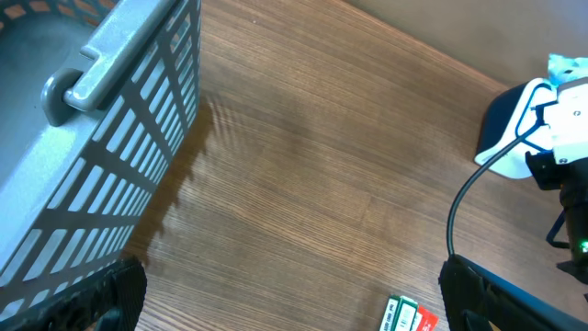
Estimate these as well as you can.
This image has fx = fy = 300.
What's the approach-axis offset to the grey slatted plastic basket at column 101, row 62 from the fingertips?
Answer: 5.3cm
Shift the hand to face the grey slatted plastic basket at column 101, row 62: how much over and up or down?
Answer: 7.6cm left, then 5.7cm up
